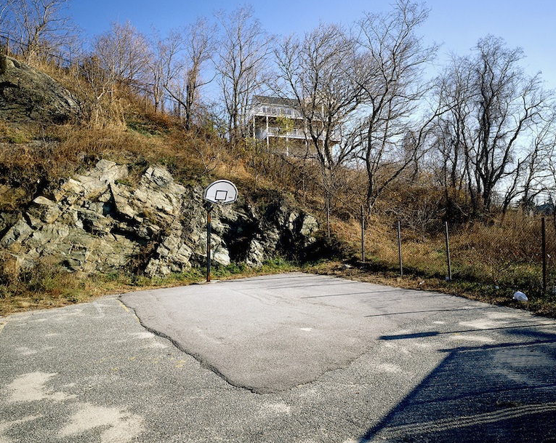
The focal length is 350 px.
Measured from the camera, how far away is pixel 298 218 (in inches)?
579

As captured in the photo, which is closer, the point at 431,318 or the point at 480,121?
the point at 431,318

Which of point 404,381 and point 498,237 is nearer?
point 404,381

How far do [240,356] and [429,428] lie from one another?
2221 millimetres

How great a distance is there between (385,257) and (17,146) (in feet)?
41.1

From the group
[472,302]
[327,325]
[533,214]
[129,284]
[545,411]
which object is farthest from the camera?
[533,214]

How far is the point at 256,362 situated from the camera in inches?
155

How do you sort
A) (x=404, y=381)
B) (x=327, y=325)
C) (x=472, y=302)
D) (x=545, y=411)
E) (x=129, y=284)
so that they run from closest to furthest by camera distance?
1. (x=545, y=411)
2. (x=404, y=381)
3. (x=327, y=325)
4. (x=472, y=302)
5. (x=129, y=284)

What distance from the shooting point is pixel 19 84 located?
14107mm

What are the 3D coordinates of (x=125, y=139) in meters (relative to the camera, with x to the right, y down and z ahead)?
(-6.00, -3.23, 13.65)

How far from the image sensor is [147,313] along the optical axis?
6.52m

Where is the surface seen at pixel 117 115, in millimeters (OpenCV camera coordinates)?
(-7052, -4663, 15231)

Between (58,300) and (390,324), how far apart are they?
7.01 m

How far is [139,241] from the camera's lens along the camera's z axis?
11218 millimetres

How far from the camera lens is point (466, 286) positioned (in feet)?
26.8

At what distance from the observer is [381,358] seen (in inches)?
159

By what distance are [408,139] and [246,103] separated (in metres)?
10.1

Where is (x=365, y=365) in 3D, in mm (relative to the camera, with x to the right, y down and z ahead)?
(953, 1572, 3846)

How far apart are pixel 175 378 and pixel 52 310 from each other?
4813 millimetres

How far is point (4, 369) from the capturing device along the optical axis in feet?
12.7

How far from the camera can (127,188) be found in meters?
11.7

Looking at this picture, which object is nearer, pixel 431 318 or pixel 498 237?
pixel 431 318

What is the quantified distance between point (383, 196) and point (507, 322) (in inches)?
671
